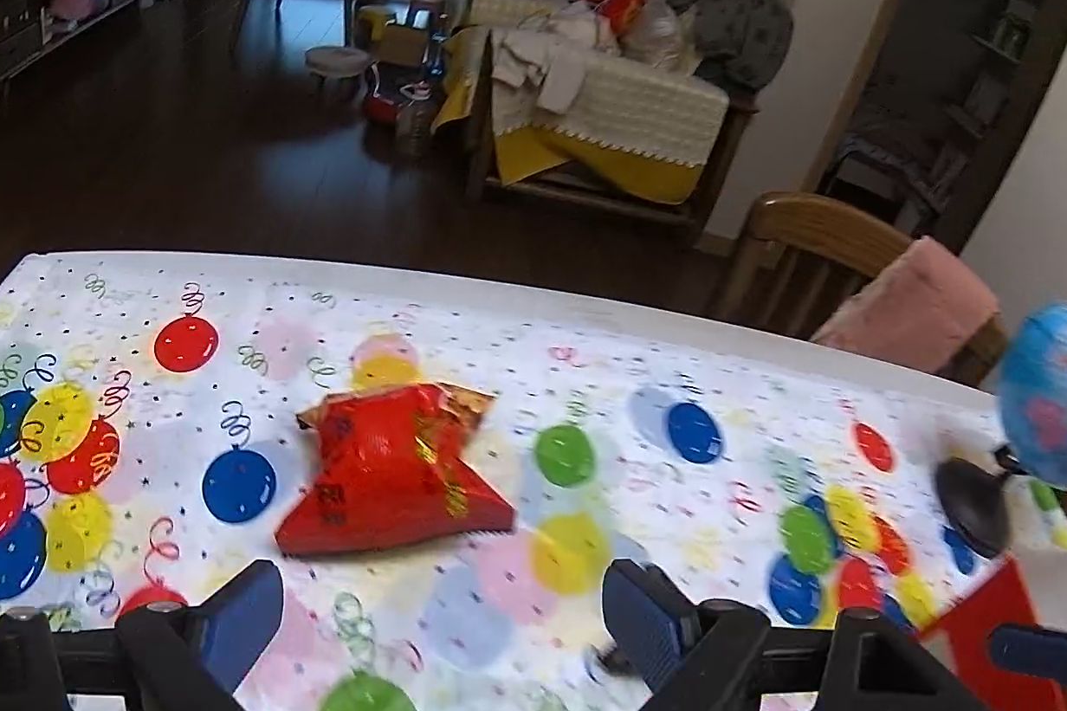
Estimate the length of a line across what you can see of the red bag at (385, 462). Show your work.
Real size ≈ 6.7 cm
Edge pixels: (375, 393), (397, 545)
Apparent size = sqrt((397 - 375)^2 + (545 - 393)^2) = 154 px
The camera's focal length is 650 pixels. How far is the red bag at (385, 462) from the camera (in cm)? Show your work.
Distance = focal length * real size / apparent size = 650 * 6.7 / 154 = 28.3 cm
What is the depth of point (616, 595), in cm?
13.5
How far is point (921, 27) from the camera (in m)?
2.676
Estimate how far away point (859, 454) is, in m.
0.412
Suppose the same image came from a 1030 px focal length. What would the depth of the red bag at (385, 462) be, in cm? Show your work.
Distance = focal length * real size / apparent size = 1030 * 6.7 / 154 = 44.8 cm
